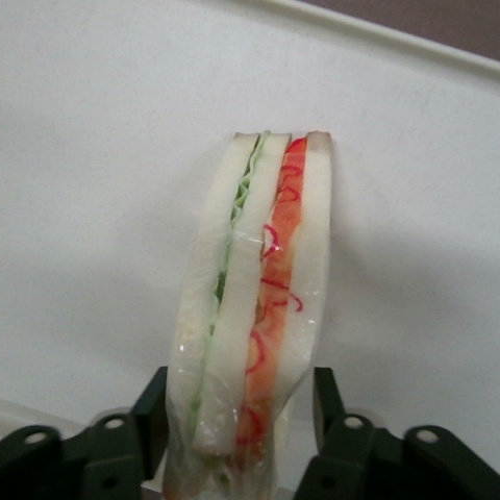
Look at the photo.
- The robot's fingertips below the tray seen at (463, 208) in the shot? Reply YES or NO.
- YES.
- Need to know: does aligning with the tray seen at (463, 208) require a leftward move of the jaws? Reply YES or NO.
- NO.
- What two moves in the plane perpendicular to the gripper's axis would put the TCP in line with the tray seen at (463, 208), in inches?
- Right 4.0 in; up 2.7 in.
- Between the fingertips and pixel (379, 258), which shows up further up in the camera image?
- Pixel (379, 258).
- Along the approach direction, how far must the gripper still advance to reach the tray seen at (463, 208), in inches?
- 1.7 in.
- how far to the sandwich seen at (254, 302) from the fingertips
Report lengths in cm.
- 4.9 cm.
